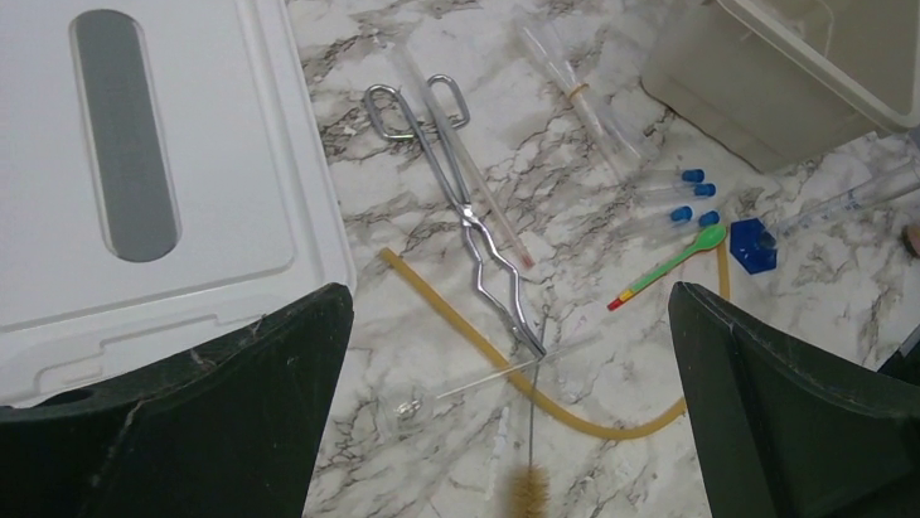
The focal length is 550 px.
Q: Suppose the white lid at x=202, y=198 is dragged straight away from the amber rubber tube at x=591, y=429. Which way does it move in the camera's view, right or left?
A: left
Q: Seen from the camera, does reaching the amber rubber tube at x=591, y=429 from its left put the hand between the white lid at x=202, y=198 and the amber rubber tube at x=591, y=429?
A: yes
